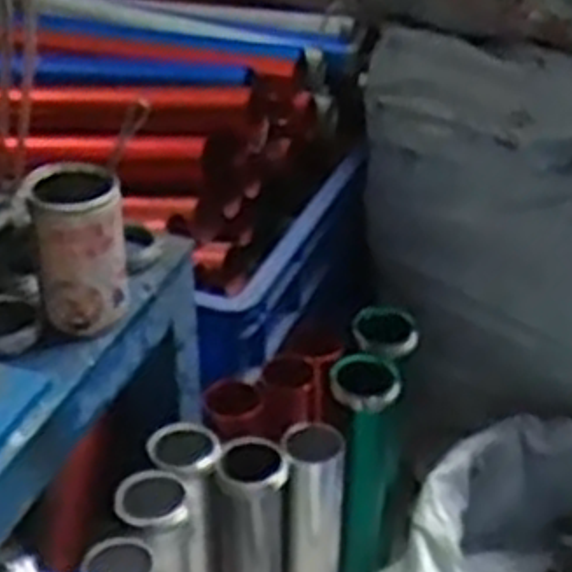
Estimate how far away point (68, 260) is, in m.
0.788
